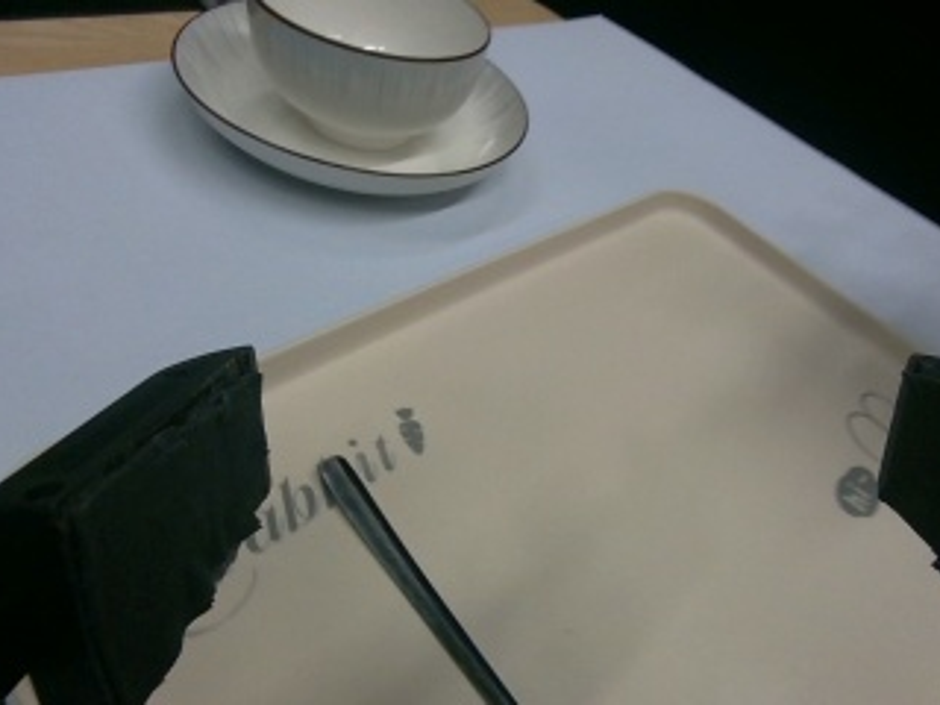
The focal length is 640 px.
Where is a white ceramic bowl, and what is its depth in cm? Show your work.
Position in the image: (374, 63)
Edges: (268, 74), (477, 74)
Span in pixels = 477 − 268 = 209 px
Real span ≈ 9.5 cm
Depth = focal length × real span / span in pixels = 640 × 9.5 / 209 = 29.1 cm
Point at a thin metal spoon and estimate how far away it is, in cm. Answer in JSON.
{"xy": [342, 483], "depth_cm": 20.4}
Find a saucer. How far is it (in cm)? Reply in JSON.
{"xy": [450, 154], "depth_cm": 34.6}
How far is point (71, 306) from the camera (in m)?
0.225
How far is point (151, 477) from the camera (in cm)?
6.6
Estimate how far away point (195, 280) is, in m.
0.249
